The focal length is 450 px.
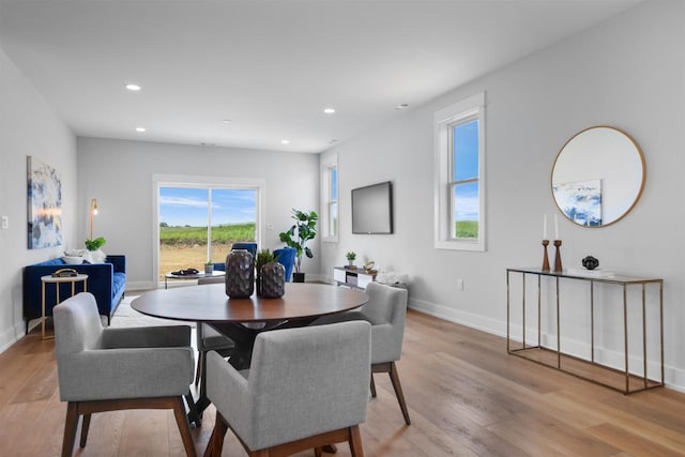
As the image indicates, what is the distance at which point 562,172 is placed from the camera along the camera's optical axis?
3607 millimetres

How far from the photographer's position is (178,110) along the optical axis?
18.5ft

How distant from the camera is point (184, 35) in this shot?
11.5 ft

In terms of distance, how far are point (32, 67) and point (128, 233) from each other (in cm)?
374

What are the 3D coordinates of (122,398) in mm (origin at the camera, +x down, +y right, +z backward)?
(680, -879, -1780)

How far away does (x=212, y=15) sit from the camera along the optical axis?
3203mm

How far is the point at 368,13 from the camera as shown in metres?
3.17

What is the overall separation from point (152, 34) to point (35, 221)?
248 cm

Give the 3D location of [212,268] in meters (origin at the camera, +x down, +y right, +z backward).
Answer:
(0.53, -1.75, -5.98)

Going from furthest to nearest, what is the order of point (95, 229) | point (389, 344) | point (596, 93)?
1. point (95, 229)
2. point (596, 93)
3. point (389, 344)

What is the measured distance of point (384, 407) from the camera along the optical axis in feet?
8.43

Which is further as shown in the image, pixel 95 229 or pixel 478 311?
pixel 95 229

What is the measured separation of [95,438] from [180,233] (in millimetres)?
6142

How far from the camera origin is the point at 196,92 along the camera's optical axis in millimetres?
4922

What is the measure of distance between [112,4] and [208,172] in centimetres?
505

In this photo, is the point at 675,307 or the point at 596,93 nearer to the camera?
the point at 675,307

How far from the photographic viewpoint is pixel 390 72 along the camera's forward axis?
432 centimetres

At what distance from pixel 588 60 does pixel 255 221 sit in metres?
6.29

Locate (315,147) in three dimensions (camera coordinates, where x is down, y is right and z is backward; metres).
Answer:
(-1.48, -0.50, -8.09)

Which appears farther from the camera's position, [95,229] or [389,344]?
[95,229]

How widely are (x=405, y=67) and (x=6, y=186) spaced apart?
3.70 meters

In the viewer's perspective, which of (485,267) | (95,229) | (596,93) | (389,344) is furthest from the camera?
(95,229)

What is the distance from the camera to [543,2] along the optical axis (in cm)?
303
